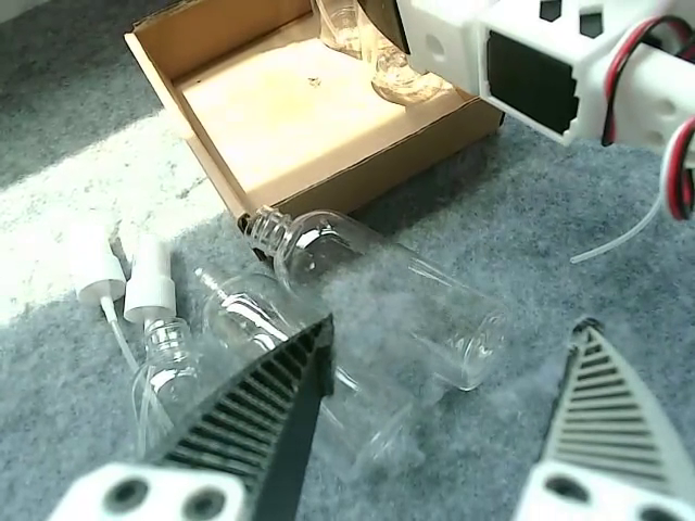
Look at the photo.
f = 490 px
[request] the carpet at column 609, row 194 further from lens than point column 317, row 433
[reply] Yep.
[request] The end bottle at column 163, row 364 vs point column 171, row 207: is the first one nearer the camera?
[reply] Yep.
[request] Could you estimate how far the open-necked bottle at column 381, row 293 is from the camera? Answer in centimetres. Digits only.
[reply] 23.4
